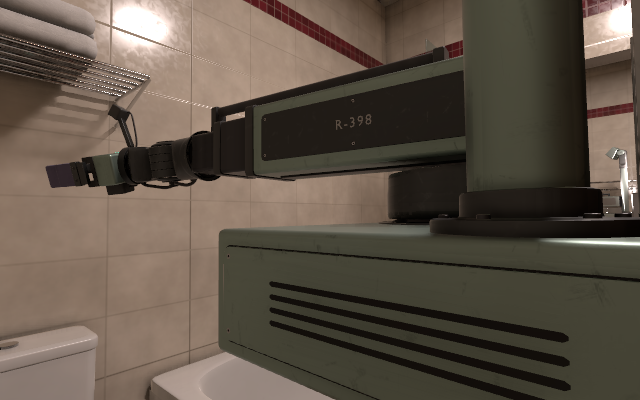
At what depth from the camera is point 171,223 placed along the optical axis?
4.456ft

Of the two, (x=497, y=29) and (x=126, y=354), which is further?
(x=126, y=354)

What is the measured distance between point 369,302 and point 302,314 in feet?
0.156

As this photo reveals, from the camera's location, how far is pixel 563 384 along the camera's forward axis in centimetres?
11.8

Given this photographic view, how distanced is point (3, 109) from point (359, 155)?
1.156 m

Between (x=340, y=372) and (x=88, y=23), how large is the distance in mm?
1132

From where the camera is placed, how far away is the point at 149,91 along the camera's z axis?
4.310ft

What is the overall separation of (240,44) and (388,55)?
53.63 inches

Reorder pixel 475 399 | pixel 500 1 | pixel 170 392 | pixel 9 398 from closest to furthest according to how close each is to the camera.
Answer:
pixel 475 399 → pixel 500 1 → pixel 9 398 → pixel 170 392

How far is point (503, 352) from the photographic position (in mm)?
131

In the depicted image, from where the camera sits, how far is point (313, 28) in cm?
202.4

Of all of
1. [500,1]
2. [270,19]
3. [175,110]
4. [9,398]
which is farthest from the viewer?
[270,19]

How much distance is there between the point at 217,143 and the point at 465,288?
44.1 centimetres

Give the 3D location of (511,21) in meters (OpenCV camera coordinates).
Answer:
(0.085, -0.079, 0.155)

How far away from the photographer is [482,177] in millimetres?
165

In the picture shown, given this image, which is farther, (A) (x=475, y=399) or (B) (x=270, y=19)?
(B) (x=270, y=19)

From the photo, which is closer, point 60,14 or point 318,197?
point 60,14

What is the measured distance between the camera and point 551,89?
0.149 meters

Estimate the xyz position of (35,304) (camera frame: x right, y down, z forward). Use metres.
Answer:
(-0.844, 0.310, 1.041)

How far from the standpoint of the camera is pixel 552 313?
0.397 feet

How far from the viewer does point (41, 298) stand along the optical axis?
1052mm

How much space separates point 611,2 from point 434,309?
7.822 ft

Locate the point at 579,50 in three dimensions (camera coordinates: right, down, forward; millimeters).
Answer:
(113, -65, 153)
